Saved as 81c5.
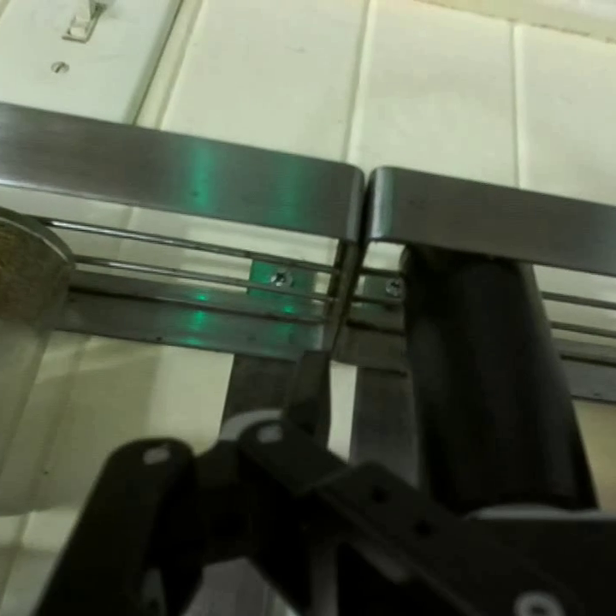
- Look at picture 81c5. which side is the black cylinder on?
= right
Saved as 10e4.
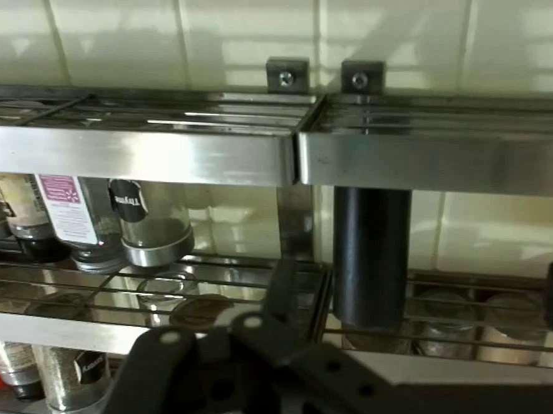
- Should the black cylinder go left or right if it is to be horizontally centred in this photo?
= left
